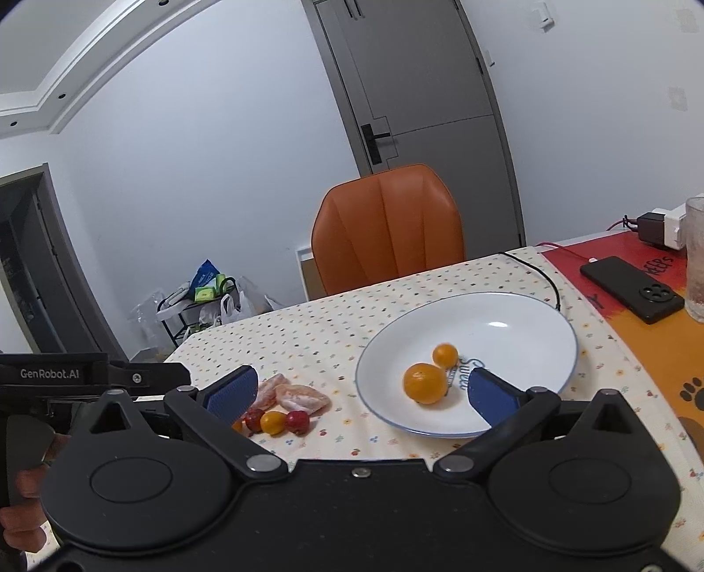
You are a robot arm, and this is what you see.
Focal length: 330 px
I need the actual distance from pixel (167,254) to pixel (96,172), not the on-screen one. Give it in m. 1.01 m.
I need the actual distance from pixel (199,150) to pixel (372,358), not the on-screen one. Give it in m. 2.05 m.
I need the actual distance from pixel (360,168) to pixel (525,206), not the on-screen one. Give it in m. 0.99 m.
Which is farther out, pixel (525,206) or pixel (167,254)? Pixel (167,254).
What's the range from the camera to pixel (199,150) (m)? 1.79 m.
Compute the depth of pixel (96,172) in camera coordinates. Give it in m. 1.85 m.
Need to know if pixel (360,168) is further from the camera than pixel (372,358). Yes.
